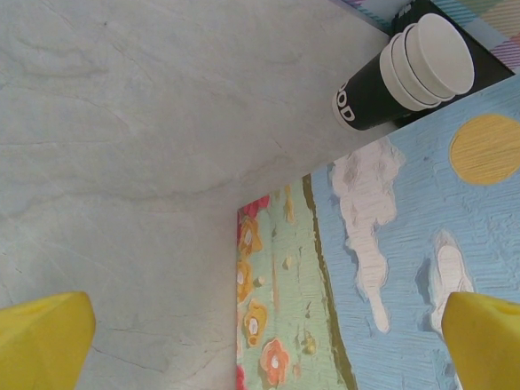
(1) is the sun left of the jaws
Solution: No.
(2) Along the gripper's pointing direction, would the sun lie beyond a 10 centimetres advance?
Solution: No.
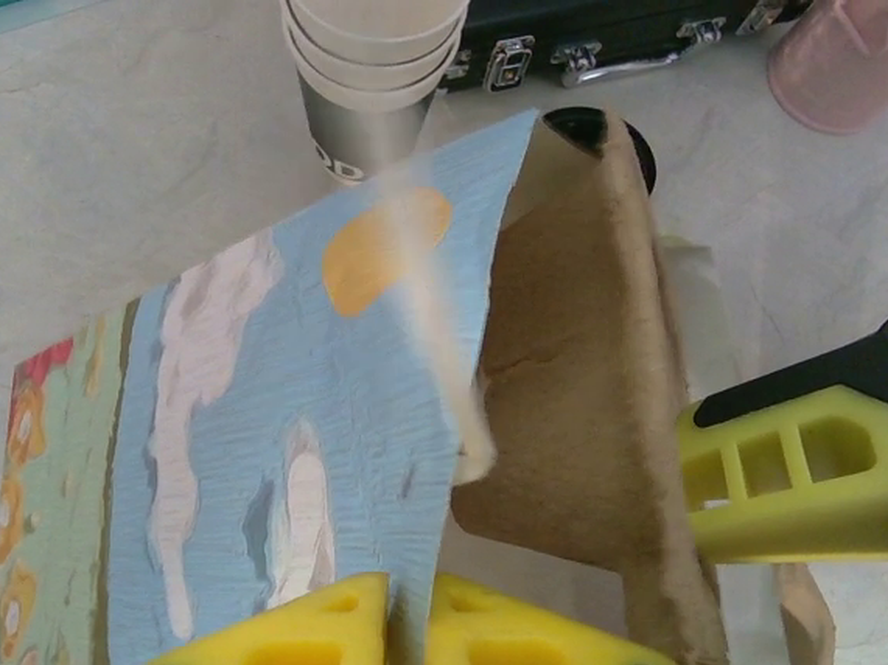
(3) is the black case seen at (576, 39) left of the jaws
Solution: No.
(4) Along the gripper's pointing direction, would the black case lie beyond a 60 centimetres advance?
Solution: No.
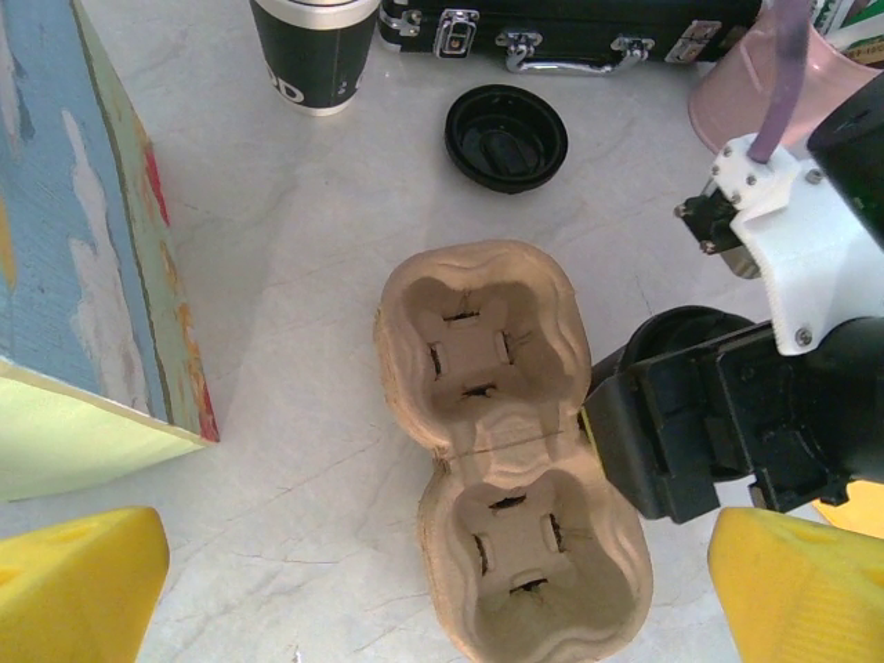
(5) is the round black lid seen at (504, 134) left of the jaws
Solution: No.
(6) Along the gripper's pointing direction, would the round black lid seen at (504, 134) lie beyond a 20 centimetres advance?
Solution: Yes.
